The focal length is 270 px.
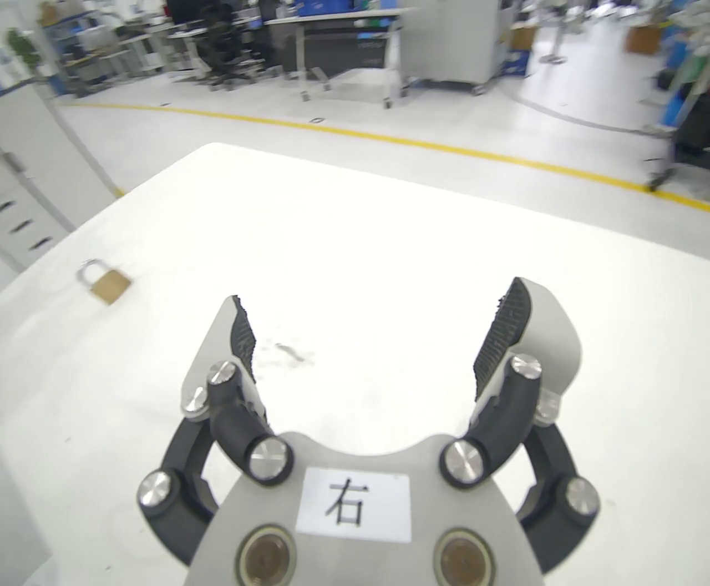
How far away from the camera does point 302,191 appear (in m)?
0.461

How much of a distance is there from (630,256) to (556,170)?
1.820m

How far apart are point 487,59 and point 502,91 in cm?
35.5

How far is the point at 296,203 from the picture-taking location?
44.0 cm

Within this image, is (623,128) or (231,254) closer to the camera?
(231,254)

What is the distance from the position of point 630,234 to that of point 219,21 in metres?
5.510

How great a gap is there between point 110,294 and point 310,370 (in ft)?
1.047

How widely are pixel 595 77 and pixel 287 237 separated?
4.290m

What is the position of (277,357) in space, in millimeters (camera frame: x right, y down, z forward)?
(-89, 82, 276)

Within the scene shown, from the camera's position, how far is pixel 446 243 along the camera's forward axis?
1.145 feet

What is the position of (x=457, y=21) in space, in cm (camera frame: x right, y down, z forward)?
(90.3, -247.4, 239.9)

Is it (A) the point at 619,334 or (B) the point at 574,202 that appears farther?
(B) the point at 574,202

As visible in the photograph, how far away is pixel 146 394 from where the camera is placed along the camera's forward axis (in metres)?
0.268

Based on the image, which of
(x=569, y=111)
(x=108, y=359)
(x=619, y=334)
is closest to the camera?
(x=619, y=334)

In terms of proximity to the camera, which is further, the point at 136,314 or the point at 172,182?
the point at 172,182

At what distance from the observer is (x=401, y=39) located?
9.016 ft

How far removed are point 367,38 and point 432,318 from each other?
10.849 feet

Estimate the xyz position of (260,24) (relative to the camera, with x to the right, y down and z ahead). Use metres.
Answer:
(-1.611, -4.010, 3.863)

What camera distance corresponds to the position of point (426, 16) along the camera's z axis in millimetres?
2488

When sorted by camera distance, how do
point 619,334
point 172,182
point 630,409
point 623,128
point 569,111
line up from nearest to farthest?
1. point 630,409
2. point 619,334
3. point 172,182
4. point 623,128
5. point 569,111

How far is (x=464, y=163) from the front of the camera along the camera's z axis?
1.872m

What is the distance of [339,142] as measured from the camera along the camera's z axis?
7.608 feet

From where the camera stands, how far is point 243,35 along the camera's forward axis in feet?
13.325
